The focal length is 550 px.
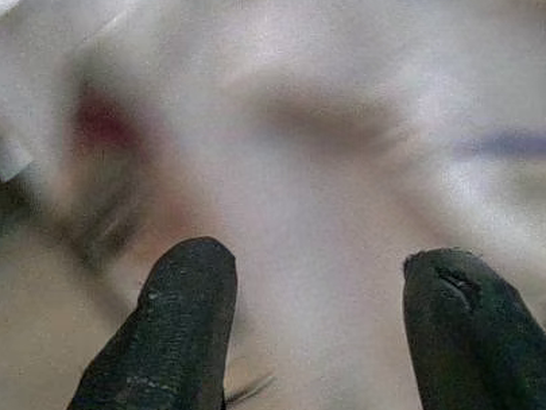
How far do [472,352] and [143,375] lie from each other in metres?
0.041

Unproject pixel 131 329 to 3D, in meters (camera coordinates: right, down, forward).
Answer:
(-0.018, 0.016, 0.072)

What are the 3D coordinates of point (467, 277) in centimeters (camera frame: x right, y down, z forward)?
(2.8, 1.1, 8.1)

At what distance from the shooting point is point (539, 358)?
65 mm

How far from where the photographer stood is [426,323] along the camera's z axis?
0.282ft

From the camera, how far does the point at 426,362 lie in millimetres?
86

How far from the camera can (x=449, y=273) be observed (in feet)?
0.274

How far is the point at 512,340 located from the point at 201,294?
0.041 m

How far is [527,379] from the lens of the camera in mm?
62

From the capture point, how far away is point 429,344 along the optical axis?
0.278 feet

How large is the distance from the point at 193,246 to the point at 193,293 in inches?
0.58

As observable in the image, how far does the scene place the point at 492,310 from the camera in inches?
2.86

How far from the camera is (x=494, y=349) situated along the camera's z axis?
6.7 cm
